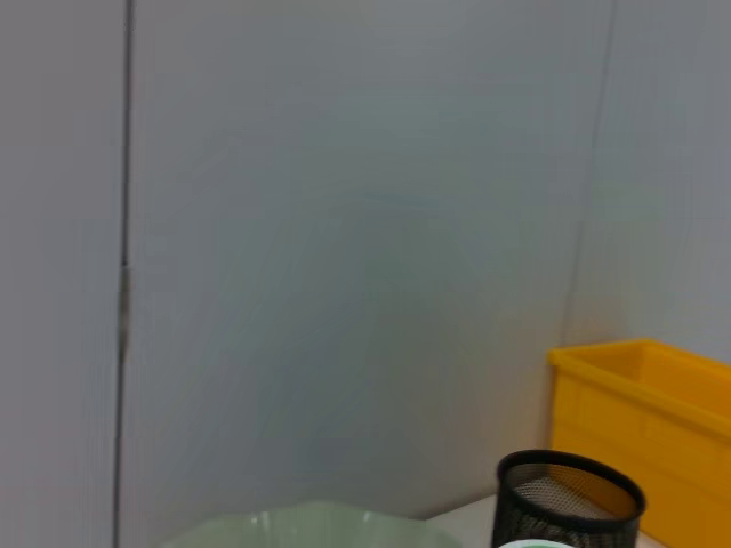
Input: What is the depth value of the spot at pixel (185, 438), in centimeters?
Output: about 40 cm
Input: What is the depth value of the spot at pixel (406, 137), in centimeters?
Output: about 45 cm
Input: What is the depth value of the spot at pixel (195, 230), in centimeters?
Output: about 38 cm
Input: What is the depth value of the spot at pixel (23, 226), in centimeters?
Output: about 32 cm
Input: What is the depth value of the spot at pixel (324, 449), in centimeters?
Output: about 47 cm
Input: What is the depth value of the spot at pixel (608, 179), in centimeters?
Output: about 61 cm
